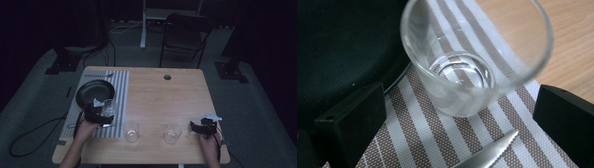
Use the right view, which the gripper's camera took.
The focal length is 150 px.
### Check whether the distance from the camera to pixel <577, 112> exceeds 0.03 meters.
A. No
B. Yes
B. Yes

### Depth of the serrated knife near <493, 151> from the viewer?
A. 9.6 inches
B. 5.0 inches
B. 5.0 inches

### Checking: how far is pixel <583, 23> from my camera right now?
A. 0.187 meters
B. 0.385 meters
A. 0.187 meters

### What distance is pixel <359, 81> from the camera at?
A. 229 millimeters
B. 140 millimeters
B. 140 millimeters

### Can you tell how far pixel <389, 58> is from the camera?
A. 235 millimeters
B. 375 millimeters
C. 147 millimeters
C. 147 millimeters

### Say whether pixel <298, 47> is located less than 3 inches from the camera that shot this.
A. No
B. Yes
A. No

